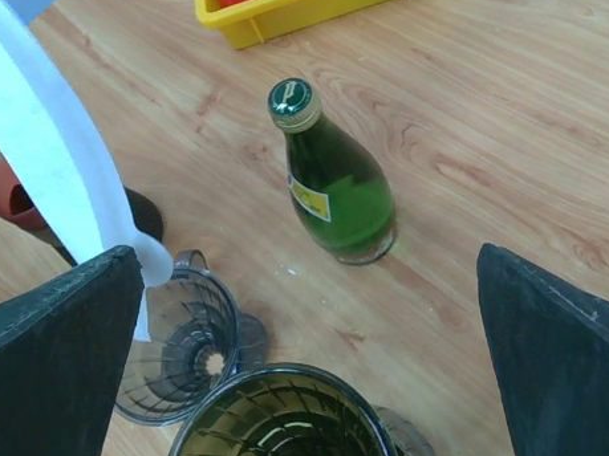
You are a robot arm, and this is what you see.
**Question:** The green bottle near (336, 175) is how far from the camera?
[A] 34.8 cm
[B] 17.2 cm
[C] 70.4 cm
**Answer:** [A] 34.8 cm

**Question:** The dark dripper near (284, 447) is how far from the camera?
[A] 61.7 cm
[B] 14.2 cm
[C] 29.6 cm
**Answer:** [C] 29.6 cm

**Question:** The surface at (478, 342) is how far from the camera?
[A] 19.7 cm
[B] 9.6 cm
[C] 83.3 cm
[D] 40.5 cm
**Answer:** [D] 40.5 cm

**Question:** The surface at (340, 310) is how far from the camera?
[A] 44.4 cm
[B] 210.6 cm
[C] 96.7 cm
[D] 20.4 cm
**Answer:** [A] 44.4 cm

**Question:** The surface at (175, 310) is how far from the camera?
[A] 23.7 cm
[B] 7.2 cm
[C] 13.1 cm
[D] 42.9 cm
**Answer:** [D] 42.9 cm

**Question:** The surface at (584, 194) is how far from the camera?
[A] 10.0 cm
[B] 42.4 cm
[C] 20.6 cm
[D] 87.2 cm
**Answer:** [B] 42.4 cm

